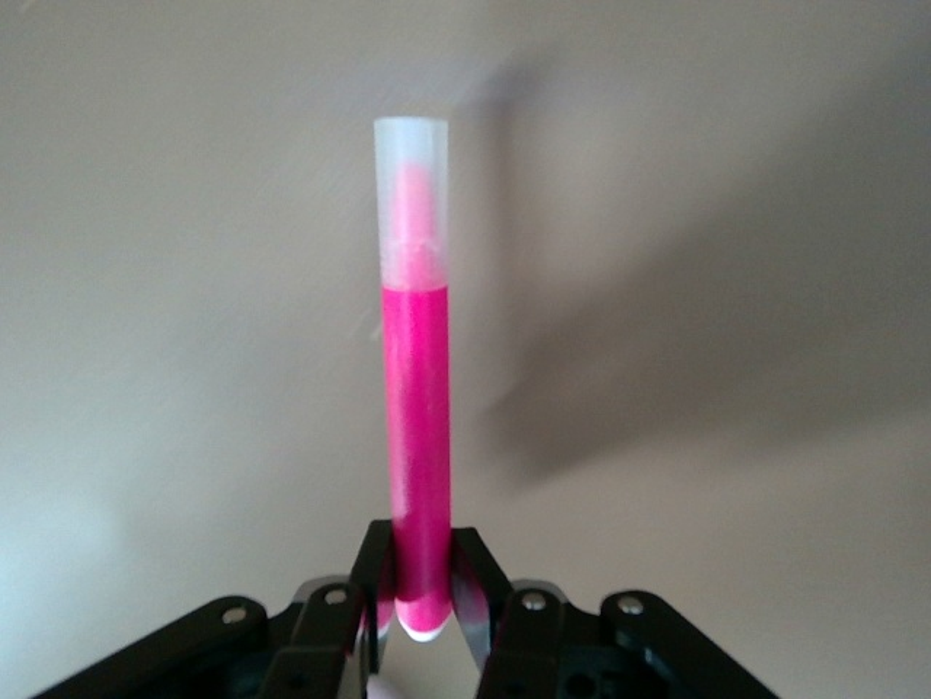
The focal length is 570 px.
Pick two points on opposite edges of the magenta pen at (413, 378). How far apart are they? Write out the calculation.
Physical span ≈ 1.4 cm
Edge pixels: (386, 379), (448, 378)
Span in the image = √((448 - 386)² + (379 - 378)²) = 62 px
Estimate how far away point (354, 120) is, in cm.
15.9
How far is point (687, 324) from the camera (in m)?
0.164
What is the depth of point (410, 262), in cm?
11.9
